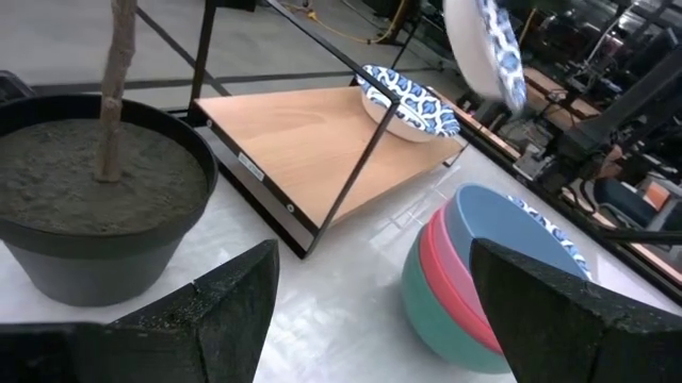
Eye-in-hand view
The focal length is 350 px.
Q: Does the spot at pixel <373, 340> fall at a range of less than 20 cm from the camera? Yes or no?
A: No
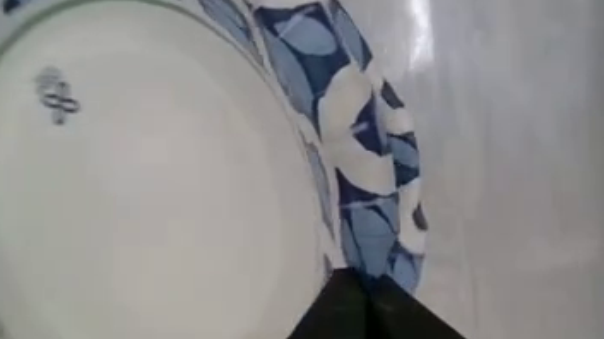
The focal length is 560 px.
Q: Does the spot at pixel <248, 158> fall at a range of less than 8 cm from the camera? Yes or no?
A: No
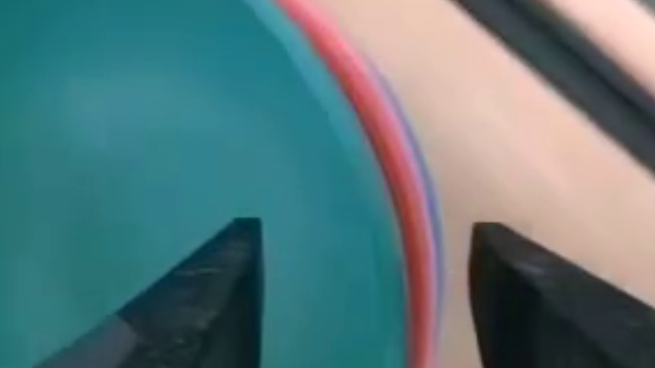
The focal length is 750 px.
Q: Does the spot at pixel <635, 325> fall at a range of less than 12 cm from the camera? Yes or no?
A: Yes
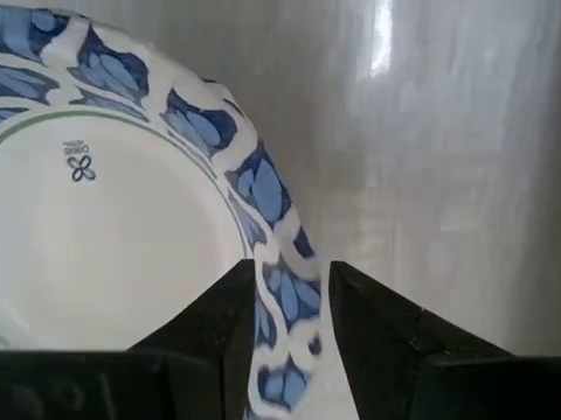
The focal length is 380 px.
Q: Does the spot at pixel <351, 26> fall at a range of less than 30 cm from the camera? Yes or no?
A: Yes
